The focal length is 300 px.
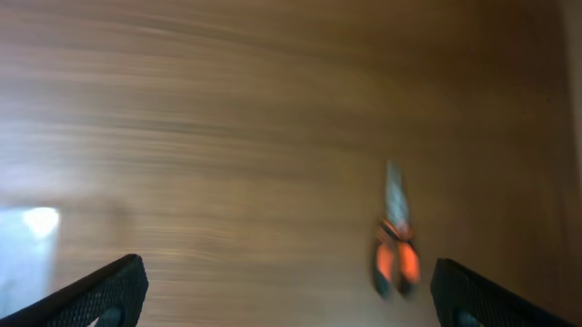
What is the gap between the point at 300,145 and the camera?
380 millimetres

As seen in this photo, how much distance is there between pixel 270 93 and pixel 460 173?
11.29 inches

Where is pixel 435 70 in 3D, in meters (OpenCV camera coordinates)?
(0.214, -0.134, 0.426)

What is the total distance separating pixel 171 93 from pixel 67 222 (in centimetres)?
18.7

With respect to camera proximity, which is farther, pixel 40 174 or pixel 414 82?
pixel 414 82

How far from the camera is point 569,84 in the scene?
461 millimetres

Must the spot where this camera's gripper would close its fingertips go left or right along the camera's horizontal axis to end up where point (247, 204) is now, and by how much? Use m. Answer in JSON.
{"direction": "left", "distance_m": 0.049}

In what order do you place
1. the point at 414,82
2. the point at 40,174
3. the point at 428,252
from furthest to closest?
the point at 414,82, the point at 428,252, the point at 40,174

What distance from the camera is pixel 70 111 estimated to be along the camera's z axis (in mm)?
342

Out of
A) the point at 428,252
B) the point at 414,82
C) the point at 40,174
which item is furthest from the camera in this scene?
the point at 414,82

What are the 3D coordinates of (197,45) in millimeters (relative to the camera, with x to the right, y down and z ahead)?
(-116, -149, 375)

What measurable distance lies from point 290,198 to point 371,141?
134 millimetres

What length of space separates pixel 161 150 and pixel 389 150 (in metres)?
0.29

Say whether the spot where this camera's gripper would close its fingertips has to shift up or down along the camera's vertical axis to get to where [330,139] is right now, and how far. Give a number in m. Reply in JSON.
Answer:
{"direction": "up", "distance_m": 0.065}

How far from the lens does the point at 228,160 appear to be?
363mm

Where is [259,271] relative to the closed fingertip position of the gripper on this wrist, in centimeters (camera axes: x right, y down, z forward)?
(-3.4, 9.5, 25.8)

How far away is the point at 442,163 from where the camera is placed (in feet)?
1.34

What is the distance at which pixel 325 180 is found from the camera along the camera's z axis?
379 millimetres

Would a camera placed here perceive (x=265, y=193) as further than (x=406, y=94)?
No

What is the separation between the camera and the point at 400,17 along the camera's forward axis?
42.8 centimetres

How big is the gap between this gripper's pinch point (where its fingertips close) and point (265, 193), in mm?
272

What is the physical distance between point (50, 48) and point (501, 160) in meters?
0.61

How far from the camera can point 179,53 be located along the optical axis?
371 millimetres

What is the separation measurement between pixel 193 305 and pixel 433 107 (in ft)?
1.33

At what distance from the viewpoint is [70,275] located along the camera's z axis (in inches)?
12.63

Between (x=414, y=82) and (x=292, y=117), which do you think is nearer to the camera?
(x=292, y=117)

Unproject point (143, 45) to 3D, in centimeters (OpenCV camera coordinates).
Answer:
(-18.1, -14.6, 36.5)
